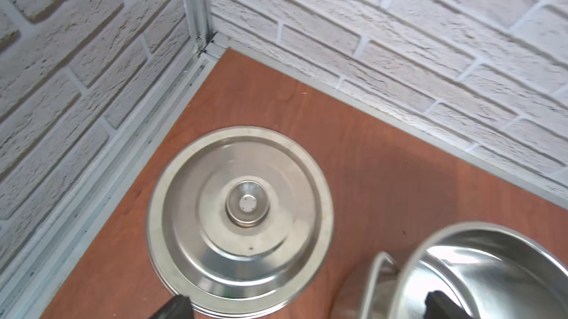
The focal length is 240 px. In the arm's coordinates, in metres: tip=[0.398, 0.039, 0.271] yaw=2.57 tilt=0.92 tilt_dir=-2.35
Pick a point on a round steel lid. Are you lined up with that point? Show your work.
Round steel lid: pixel (239, 229)
Where the gripper would land, going straight down: (260, 284)
Offset right in the picture ≈ -0.033 m
Offset up in the picture ≈ 0.064 m
Picture right, in the arm's axes = (cos(yaw), sin(yaw)) = (cos(2.57), sin(2.57)) = (-0.841, 0.541)
Picture up, in the arm's axes = (-sin(yaw), cos(yaw)) = (-0.541, -0.841)
Move = offset right × picture right + offset up × picture up = -0.033 × (-0.841, 0.541) + 0.064 × (-0.541, -0.841) = (-0.007, -0.072) m
New position = tip + move = (0.398, 0.039) + (-0.007, -0.072) = (0.391, -0.033) m
Distance to move = √((-0.007)² + (-0.072)²) = 0.072 m
Lined up (within 0.02 m)? 0.072 ≥ 0.02, so no
